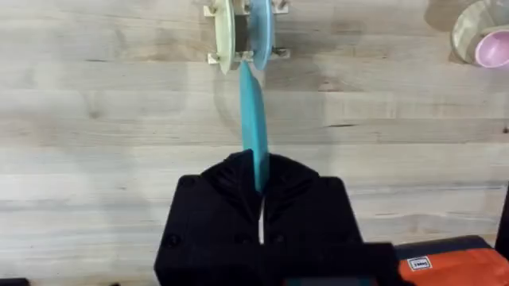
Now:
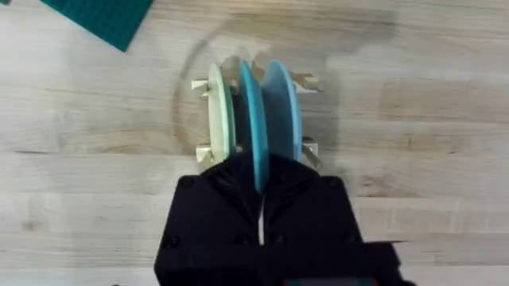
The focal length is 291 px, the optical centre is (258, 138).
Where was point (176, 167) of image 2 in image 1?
[193, 70]
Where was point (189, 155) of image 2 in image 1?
[202, 61]
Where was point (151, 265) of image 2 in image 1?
[178, 144]
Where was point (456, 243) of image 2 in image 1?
[392, 126]
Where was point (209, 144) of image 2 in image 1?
[216, 52]
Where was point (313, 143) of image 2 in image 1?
[286, 49]
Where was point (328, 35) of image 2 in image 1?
out of view
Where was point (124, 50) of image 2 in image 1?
out of view
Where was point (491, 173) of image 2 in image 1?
[413, 73]
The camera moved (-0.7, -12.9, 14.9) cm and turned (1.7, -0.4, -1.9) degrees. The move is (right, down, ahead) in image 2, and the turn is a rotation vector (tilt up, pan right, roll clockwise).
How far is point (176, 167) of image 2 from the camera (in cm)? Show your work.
Same point in image 1: (193, 70)
Lens distortion: small
Corrected for the turn = (193, 70) rotated by (-1.7, 0.4, 1.9) degrees = (198, 77)
Parallax in y = 77 - 167 = -90 px
Pixels from centre = 77 - 138 = -61 px
Depth = (focal length · move down - pixels from centre · move ahead) / parallax = (291 · (-12.9) - (-61) · 14.9) / (-90) = (-3753.9 - (-908.9)) / (-90) = -2845 / (-90) = 31.6 cm
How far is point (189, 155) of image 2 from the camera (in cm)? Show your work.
Same point in image 1: (202, 61)
Lens distortion: small
Corrected for the turn = (202, 61) rotated by (-1.7, 0.4, 1.9) degrees = (207, 69)
Parallax in y = 69 - 155 = -86 px
Pixels from centre = 69 - 138 = -69 px
Depth = (focal length · move down - pixels from centre · move ahead) / parallax = (291 · (-12.9) - (-69) · 14.9) / (-86) = (-3753.9 - (-1028.1)) / (-86) = -2725.8 / (-86) = 31.7 cm
